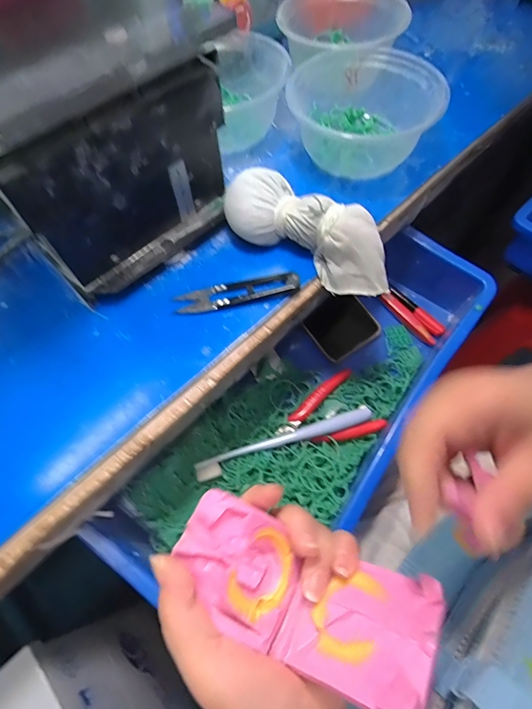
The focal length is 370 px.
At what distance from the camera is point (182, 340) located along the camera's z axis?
285 mm

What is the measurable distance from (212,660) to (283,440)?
0.712 feet

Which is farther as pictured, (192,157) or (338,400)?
(338,400)

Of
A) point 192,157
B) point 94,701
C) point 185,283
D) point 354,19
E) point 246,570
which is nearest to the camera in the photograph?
point 246,570

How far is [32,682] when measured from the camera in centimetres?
31.2

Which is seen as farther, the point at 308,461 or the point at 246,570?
the point at 308,461

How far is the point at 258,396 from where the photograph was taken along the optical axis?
406 mm

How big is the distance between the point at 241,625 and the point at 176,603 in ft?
0.118

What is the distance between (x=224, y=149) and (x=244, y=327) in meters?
0.210

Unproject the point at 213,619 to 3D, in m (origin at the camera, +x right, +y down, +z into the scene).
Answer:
(-0.026, 0.131, 0.183)

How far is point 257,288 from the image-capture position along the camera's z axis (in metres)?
0.300

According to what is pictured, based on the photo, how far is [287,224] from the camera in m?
0.296

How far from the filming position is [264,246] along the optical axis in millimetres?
318

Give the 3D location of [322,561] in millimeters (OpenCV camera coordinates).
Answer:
(30, 111, 198)

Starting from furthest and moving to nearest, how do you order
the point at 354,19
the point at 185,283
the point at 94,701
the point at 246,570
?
the point at 354,19, the point at 94,701, the point at 185,283, the point at 246,570

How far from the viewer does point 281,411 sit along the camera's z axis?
1.316 ft

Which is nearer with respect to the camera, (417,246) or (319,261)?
(319,261)

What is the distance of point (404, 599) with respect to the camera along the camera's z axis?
0.179 meters

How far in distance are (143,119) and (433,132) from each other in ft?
0.939

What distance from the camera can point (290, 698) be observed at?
0.563 feet

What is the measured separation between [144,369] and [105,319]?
0.190ft

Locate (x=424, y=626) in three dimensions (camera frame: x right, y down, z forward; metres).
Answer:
(0.071, 0.121, 0.165)

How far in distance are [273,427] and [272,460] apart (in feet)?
0.130
